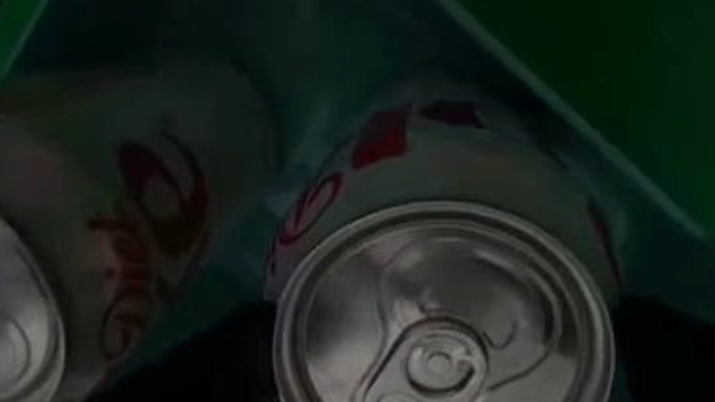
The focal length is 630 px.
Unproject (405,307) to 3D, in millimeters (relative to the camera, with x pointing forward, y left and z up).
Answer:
(101, -8, -17)

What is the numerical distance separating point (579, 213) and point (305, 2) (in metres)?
0.130

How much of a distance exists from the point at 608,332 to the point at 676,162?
13.1cm

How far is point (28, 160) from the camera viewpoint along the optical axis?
0.377 feet

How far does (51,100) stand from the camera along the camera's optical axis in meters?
0.134

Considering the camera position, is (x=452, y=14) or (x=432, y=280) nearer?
(x=432, y=280)

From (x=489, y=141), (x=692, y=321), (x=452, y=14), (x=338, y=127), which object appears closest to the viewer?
(x=692, y=321)

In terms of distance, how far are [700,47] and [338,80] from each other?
0.372ft

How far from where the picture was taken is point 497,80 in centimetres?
20.1

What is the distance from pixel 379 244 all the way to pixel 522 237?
0.86 inches

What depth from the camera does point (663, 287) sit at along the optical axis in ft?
0.715

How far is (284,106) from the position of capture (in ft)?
0.706

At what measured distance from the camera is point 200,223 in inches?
5.89

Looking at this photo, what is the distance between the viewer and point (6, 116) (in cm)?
12.1

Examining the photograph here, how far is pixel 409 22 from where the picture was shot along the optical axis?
0.656 feet

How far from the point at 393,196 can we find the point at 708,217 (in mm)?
159

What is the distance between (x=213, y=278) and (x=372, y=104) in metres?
0.090

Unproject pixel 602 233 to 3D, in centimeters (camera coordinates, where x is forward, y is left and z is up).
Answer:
(10.7, -4.2, -0.6)

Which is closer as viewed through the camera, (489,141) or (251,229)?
(489,141)

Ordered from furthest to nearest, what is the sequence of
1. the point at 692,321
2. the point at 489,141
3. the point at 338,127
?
the point at 338,127
the point at 489,141
the point at 692,321

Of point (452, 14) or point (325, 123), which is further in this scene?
point (325, 123)

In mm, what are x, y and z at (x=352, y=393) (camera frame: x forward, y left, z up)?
(104, 1, -32)

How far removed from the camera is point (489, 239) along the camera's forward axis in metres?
0.096
